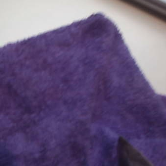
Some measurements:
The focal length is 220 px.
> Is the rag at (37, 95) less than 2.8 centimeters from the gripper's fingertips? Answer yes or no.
no
